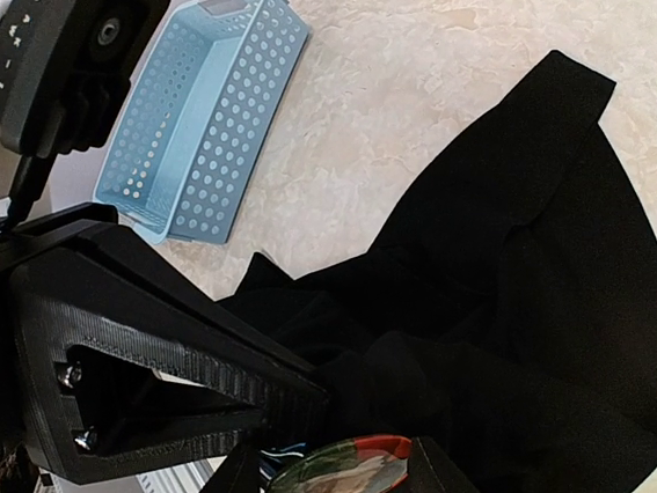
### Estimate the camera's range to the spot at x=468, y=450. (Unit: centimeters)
About 18.7 cm from the camera.

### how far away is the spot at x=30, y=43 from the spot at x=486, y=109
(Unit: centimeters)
approx 30.4 cm

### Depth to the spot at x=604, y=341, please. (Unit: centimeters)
Roughly 20.1 cm.

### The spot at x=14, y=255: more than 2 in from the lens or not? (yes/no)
yes

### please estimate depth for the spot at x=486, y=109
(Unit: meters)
It's 0.287 m away.

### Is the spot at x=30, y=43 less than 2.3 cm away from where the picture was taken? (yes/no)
no

